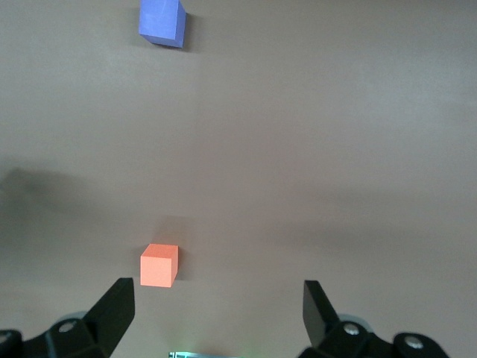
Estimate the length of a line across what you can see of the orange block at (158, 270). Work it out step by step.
Actual size ≈ 8.0 cm
Edges: (157, 285), (160, 244)
Size in the image = √((160 - 157)² + (285 - 244)²) = 41 px
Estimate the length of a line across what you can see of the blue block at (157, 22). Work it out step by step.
Actual size ≈ 7.7 cm
Edges: (140, 21), (185, 24)
Size in the image = √((185 - 140)² + (24 - 21)²) = 45 px
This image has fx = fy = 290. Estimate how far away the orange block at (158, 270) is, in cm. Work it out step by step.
Distance from the camera = focal length · actual size / size in the image = 290 · 8.0 / 41 = 56.6 cm
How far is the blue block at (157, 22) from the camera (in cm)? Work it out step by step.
Distance from the camera = focal length · actual size / size in the image = 290 · 7.7 / 45 = 49.6 cm
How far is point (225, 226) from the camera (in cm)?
60.2
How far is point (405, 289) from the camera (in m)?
0.63
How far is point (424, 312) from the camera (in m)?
0.65
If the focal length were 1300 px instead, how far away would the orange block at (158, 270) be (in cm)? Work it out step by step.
Distance from the camera = focal length · actual size / size in the image = 1300 · 8.0 / 41 = 253.7 cm
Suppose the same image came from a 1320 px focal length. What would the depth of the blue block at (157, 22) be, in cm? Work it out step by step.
Distance from the camera = focal length · actual size / size in the image = 1320 · 7.7 / 45 = 225.9 cm
